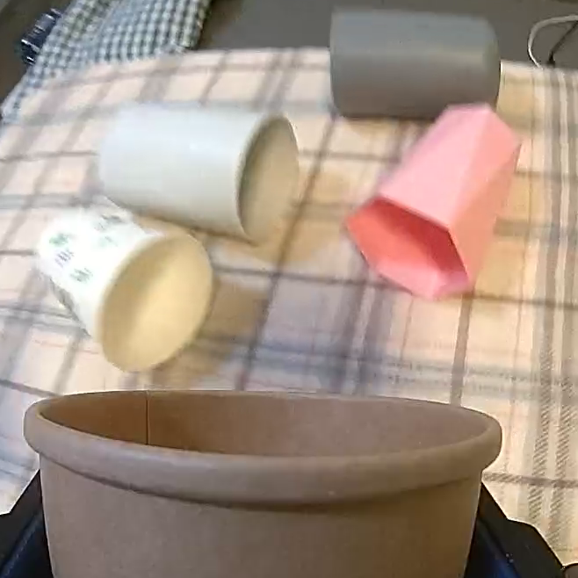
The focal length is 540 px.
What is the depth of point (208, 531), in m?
0.06
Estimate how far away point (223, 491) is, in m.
0.06
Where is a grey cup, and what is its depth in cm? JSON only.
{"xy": [414, 64], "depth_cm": 28.0}
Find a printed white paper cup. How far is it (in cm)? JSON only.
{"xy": [128, 284], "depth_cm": 24.2}
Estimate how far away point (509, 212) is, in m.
0.28
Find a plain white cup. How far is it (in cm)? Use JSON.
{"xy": [198, 169], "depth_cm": 26.1}
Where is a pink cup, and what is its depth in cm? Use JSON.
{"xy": [436, 205], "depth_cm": 22.3}
